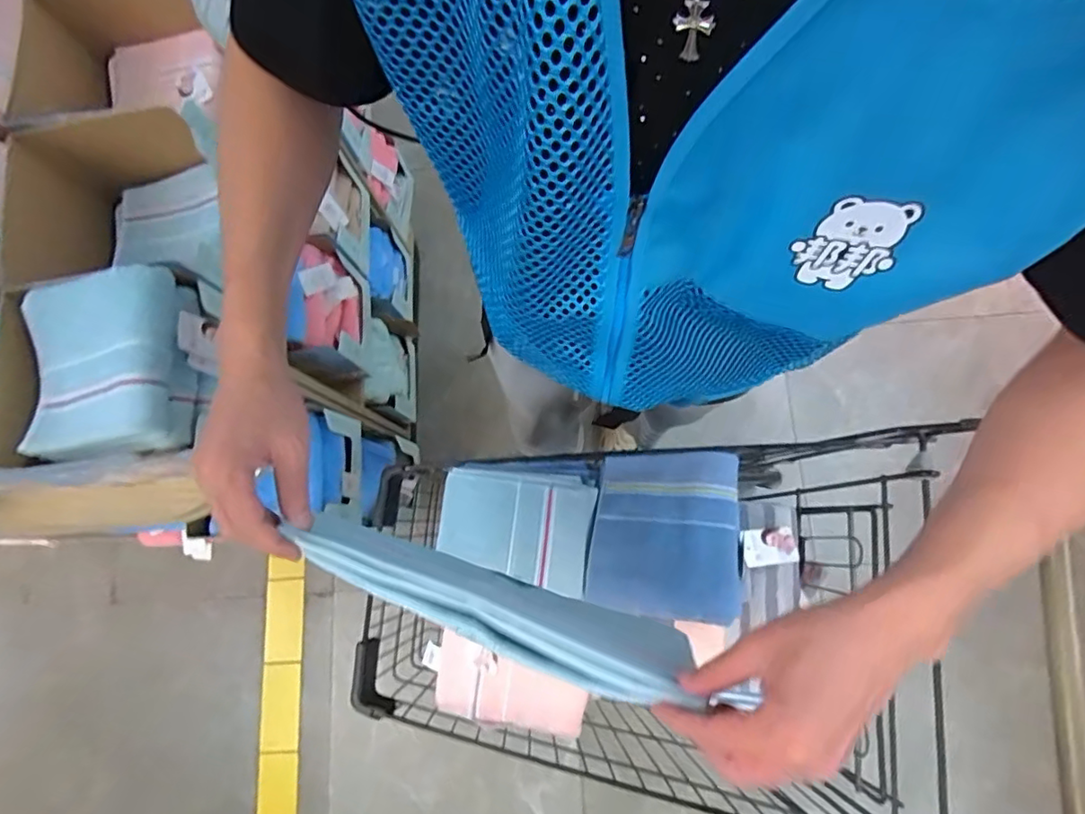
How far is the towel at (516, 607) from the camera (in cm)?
45.3
